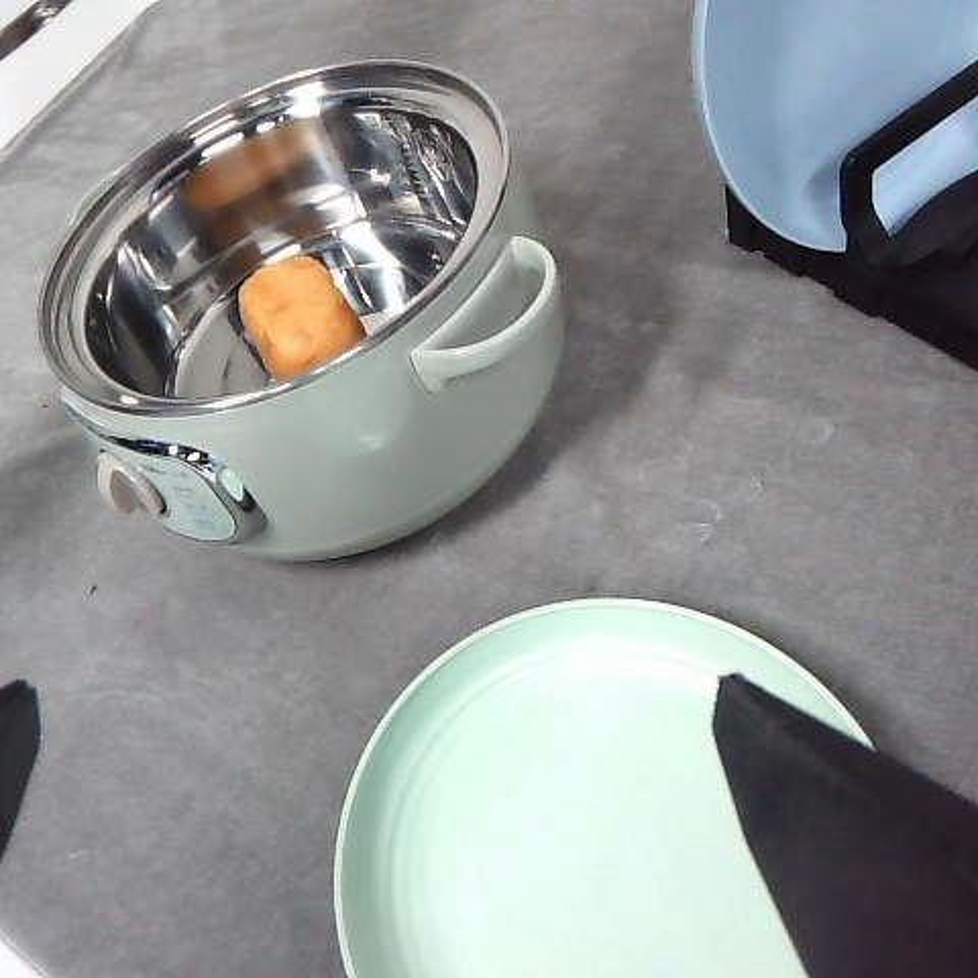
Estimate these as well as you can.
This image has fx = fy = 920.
Determine whether the green plate or the potato is closer to the camera.
A) the potato B) the green plate
Answer:
B) the green plate
Not the length, the width: how wide is the steamer?
A) 6 centimeters B) 22 centimeters C) 12 centimeters D) 3 centimeters
Answer:
B) 22 centimeters
